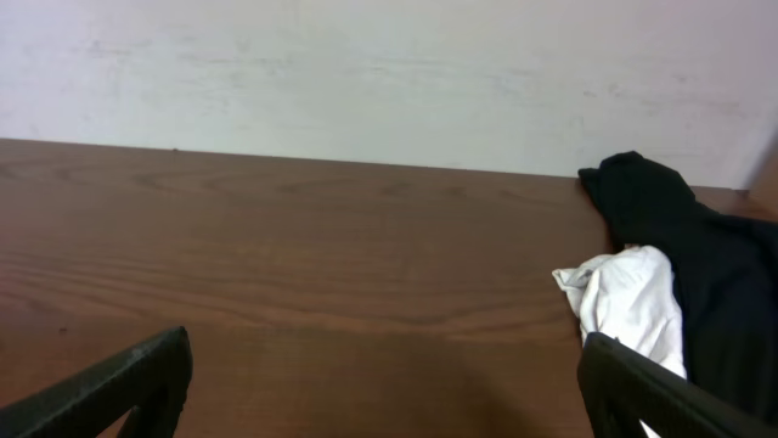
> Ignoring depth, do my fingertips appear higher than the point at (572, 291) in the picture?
No.
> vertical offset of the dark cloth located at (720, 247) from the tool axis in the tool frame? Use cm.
Move the gripper 11 cm down.
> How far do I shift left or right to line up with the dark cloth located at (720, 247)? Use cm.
About 31 cm to the right, I think.
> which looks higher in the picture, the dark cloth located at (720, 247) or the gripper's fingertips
The dark cloth located at (720, 247) is higher in the picture.
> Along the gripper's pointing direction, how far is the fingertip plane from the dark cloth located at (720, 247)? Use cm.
25 cm forward.
